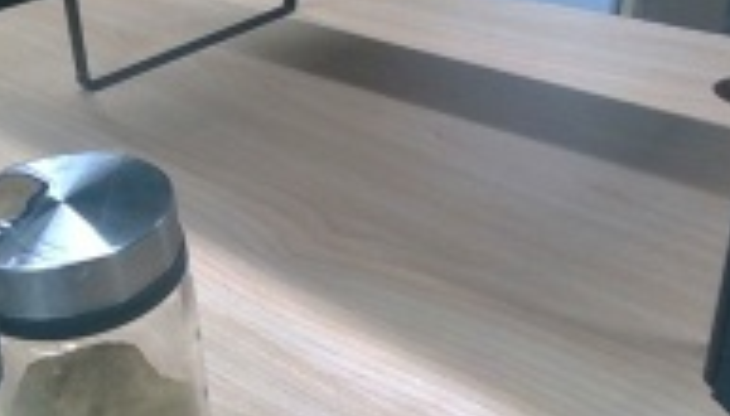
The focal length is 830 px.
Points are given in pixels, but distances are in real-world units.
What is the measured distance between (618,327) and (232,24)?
49.9cm

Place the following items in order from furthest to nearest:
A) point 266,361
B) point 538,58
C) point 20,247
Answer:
point 538,58
point 266,361
point 20,247

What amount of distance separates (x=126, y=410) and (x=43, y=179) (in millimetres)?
74

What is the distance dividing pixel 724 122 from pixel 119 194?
449 millimetres

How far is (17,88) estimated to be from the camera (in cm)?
63.7

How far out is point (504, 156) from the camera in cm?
52.5

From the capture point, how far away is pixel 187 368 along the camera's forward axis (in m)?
0.26

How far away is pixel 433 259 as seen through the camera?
1.413 ft

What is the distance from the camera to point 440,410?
33.8 centimetres

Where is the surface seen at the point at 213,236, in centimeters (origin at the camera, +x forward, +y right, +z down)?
(44.7, -8.4, 1.5)

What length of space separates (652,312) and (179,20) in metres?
0.54

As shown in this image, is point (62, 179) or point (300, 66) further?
point (300, 66)

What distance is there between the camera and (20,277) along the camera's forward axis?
0.699ft

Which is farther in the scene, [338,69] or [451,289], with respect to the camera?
[338,69]

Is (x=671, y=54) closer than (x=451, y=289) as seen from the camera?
No

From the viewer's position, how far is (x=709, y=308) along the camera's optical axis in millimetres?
395

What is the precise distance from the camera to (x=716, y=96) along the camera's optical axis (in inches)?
23.59

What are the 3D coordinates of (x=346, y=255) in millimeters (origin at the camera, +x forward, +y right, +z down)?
(433, -11, 24)

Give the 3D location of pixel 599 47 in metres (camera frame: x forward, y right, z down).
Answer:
(0.686, 0.188, -0.131)

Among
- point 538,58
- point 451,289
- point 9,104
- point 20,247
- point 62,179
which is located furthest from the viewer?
point 538,58

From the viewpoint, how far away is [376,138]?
552 millimetres

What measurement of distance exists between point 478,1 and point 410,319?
1.609 feet

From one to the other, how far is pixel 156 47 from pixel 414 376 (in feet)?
1.52
